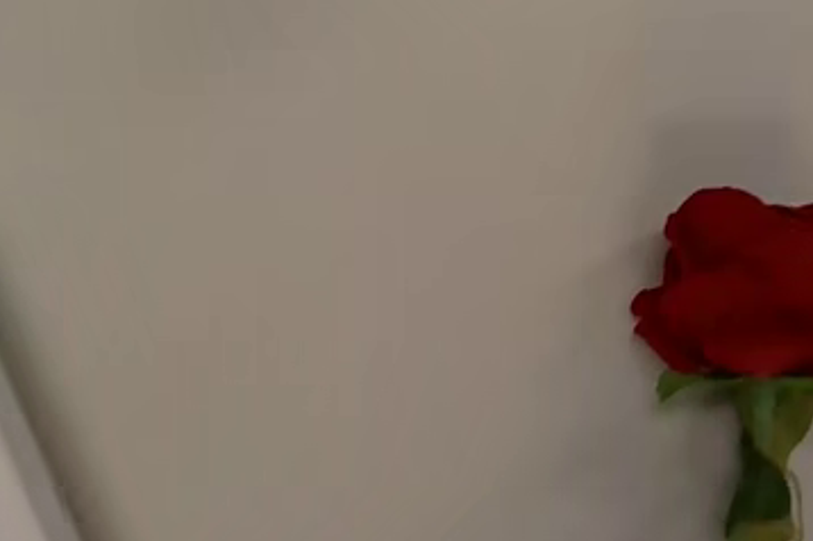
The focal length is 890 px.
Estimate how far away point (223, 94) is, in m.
0.324
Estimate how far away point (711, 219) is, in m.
0.301
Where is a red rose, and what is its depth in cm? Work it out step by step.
Location: (743, 283)
Edges: (747, 192), (747, 373)
Size in the image = 373 - 192 = 181 px
Actual size ~ 6.2 cm
Distance from the camera = focal length * actual size / size in the image = 890 * 6.2 / 181 = 30.5 cm
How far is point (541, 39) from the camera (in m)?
0.345
